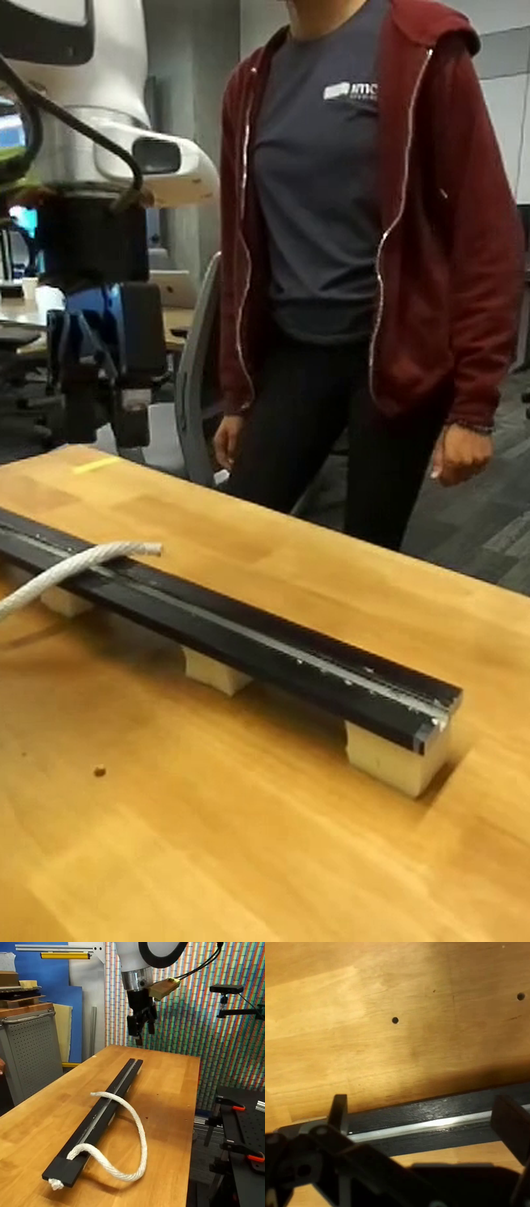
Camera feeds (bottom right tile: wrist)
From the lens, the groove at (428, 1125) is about 0.349 meters away.
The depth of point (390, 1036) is 0.385 meters.
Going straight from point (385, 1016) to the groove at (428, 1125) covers 0.159 meters.
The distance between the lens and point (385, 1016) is 0.379 meters.
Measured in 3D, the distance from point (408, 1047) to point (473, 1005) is 0.099 meters.
